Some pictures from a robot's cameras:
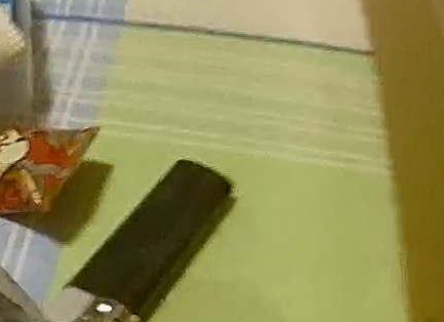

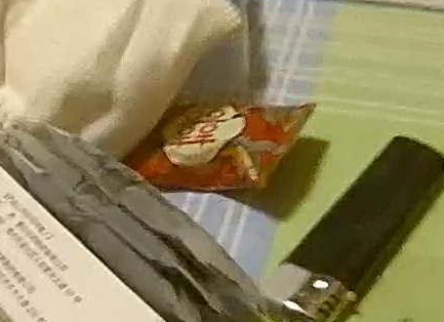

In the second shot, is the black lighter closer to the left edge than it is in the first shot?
no
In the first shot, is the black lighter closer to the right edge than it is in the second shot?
no
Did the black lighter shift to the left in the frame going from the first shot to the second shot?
no
